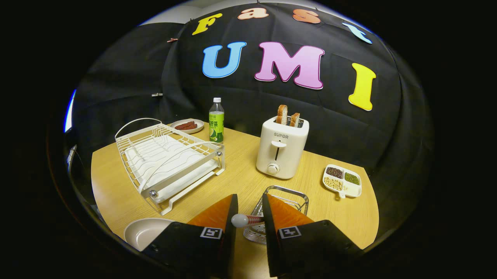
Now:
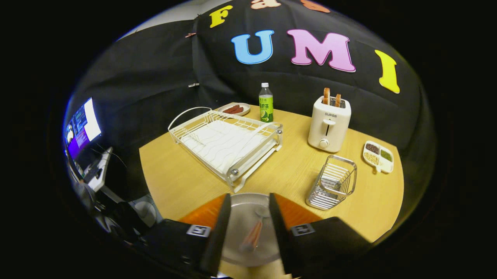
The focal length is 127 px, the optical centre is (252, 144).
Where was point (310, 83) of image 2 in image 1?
[270, 101]
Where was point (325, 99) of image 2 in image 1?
[279, 117]
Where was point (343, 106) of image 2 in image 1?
[300, 126]
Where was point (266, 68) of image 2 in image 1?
[228, 83]
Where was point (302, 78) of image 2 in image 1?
[261, 96]
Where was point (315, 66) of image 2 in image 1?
[278, 83]
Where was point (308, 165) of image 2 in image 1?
[252, 193]
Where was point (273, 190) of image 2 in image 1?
hidden
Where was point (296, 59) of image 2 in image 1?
[260, 74]
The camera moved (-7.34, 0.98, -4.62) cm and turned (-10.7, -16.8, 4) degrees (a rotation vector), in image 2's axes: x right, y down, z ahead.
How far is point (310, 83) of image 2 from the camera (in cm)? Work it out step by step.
In image 1: (270, 101)
Lens distortion: too large to triangulate
Depth ≈ 52.7 cm
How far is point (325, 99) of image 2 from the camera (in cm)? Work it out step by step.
In image 1: (279, 117)
Lens distortion: too large to triangulate
Depth ≈ 33.5 cm
